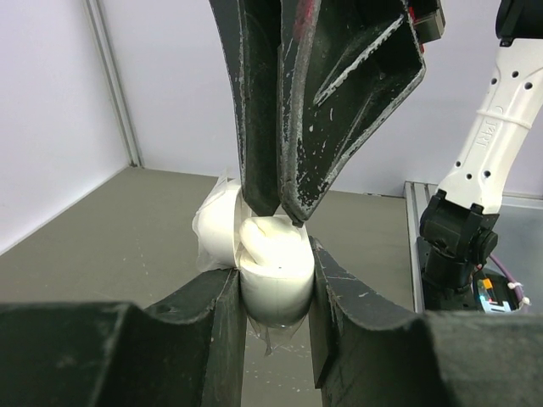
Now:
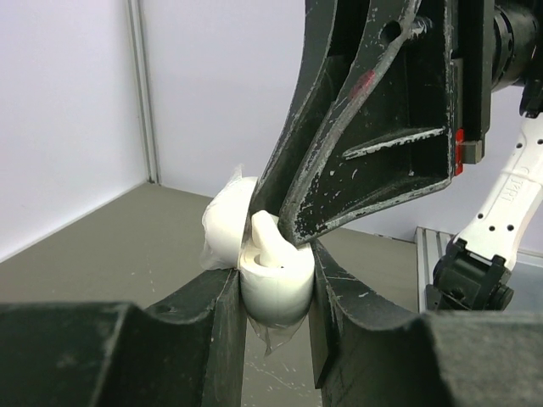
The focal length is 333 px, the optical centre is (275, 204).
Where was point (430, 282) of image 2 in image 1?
[421, 235]
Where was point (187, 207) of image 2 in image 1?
[172, 187]
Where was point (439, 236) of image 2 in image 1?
[428, 188]
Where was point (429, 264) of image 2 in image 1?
[418, 218]
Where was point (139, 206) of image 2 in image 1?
[124, 191]
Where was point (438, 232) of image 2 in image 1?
[426, 185]
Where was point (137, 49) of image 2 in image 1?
[97, 26]
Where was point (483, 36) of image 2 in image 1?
out of view
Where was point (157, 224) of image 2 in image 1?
[144, 207]
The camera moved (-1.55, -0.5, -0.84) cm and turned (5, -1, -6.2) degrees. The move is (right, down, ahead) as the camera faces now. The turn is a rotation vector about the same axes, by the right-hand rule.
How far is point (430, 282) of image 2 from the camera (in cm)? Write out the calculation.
Match in image 1: (421, 235)
Lens distortion: small
With the camera's turn undone = (421, 235) rotated by (-5, 1, 6.2) degrees = (424, 281)
Shift in x = 424 − 430 = -6 px, too small to triangulate
Estimated depth ≈ 59.9 cm
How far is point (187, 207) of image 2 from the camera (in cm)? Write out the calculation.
Match in image 1: (172, 187)
Lens distortion: small
With the camera's turn undone = (172, 187) rotated by (-5, 1, 6.2) degrees = (179, 205)
Shift in x = 179 − 187 = -8 px, too small to triangulate
Estimated depth ≈ 80.0 cm
